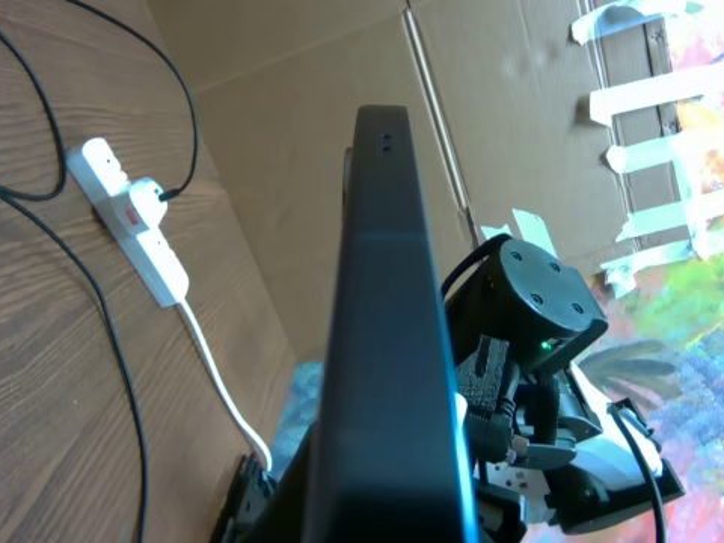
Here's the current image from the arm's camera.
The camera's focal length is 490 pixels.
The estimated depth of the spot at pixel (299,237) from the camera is 1007mm.
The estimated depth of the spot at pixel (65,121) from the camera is 522mm.
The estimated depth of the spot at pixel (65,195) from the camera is 481mm.
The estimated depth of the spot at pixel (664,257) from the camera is 1017mm.
